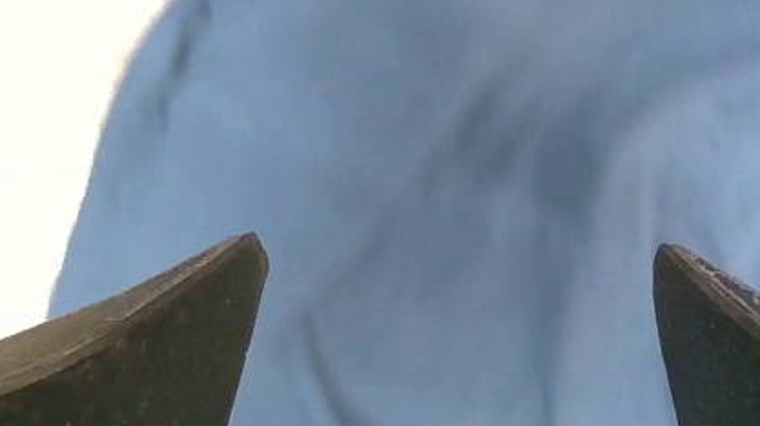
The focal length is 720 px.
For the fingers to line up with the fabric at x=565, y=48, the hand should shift 3.5 centimetres right.
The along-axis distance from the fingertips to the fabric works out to 12.7 centimetres.
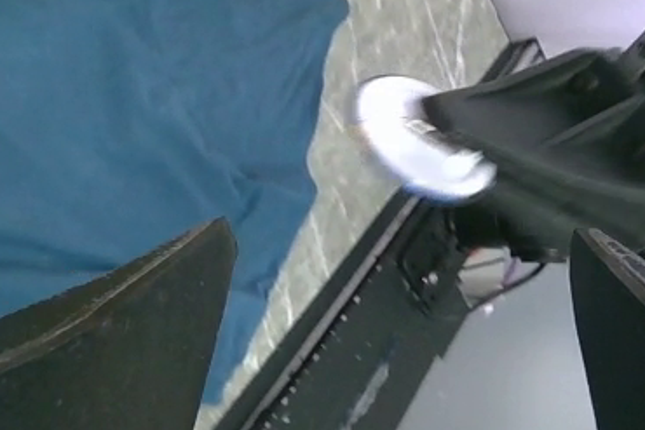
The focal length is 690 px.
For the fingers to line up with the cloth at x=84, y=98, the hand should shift 20.0 centimetres left.
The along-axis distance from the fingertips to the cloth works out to 20.0 centimetres.
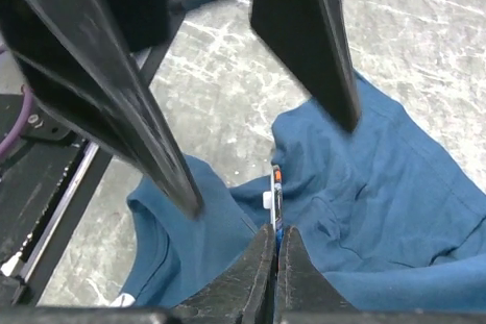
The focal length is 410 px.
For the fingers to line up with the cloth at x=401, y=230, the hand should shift 8.2 centimetres right.
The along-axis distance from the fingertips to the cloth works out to 8.5 centimetres.
